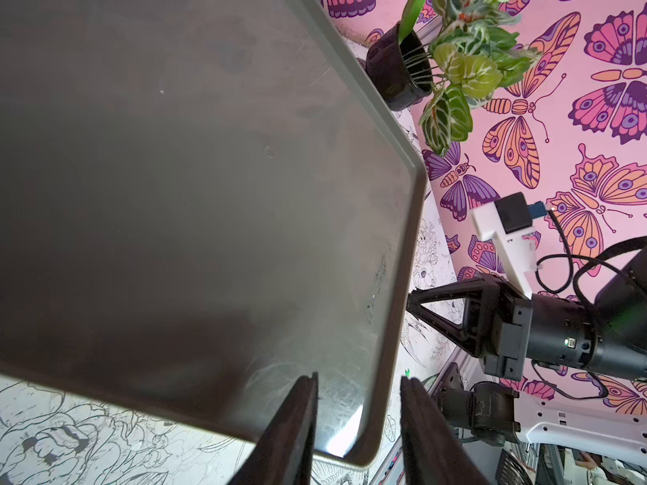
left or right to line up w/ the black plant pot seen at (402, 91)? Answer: Right
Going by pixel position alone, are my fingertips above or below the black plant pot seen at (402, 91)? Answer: Below
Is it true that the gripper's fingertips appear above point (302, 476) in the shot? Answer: Yes
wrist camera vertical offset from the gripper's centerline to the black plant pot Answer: Up: 0.087 meters
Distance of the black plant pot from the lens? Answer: 0.362 meters
